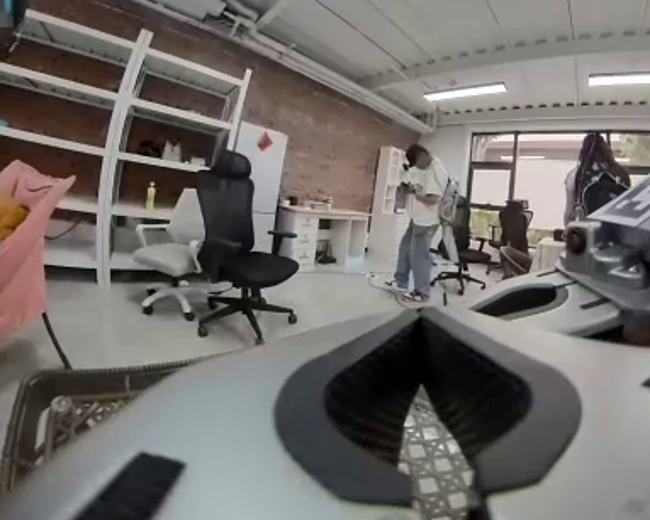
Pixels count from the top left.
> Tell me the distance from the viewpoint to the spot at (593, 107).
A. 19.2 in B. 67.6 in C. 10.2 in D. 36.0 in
B.
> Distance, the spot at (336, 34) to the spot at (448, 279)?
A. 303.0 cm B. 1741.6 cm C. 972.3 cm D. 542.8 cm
A.
